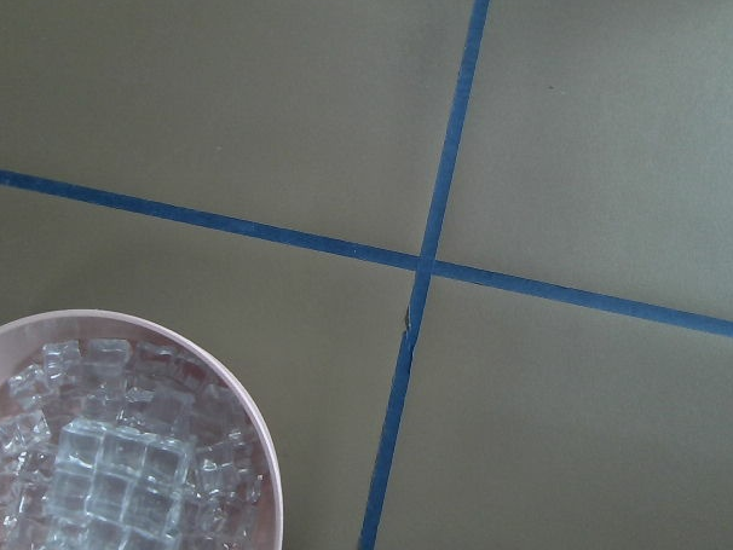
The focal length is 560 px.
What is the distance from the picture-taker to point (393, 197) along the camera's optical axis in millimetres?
373

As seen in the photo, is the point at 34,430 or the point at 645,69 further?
the point at 645,69

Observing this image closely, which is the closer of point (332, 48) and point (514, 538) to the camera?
point (514, 538)

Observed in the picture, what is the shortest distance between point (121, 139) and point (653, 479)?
1.361ft

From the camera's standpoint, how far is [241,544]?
31.3 centimetres

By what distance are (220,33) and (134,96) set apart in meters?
0.07

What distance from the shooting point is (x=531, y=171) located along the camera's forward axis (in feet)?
1.22

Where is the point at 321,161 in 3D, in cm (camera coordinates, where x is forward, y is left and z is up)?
(37.6, 3.0, 7.6)

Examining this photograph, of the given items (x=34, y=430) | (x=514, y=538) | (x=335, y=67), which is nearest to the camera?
(x=34, y=430)

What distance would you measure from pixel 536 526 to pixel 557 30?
0.33 metres

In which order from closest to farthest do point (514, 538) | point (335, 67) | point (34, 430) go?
1. point (34, 430)
2. point (514, 538)
3. point (335, 67)

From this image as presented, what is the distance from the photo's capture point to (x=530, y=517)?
0.35m

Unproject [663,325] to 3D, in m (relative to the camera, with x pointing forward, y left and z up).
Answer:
(0.360, -0.192, -0.033)

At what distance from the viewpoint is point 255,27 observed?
385 millimetres

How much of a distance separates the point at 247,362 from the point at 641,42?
1.112 feet

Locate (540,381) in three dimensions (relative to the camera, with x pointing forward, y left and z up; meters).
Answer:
(0.360, -0.112, -0.069)

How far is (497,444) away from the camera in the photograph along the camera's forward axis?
358 millimetres

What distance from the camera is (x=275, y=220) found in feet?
1.23

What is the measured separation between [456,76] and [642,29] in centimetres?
13.0

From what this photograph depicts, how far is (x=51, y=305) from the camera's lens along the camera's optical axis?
0.37 m

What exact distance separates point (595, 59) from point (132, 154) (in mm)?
319

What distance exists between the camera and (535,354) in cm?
36.2
